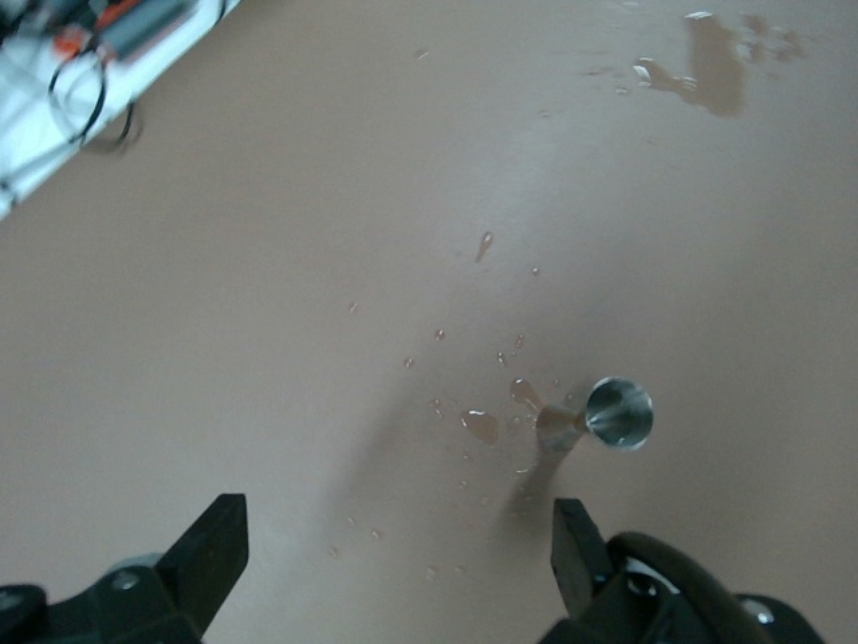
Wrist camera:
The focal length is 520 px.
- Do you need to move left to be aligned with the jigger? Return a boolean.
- False
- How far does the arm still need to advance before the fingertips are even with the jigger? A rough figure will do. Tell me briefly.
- The along-axis distance from the fingertips to the jigger works out to 20 centimeters.
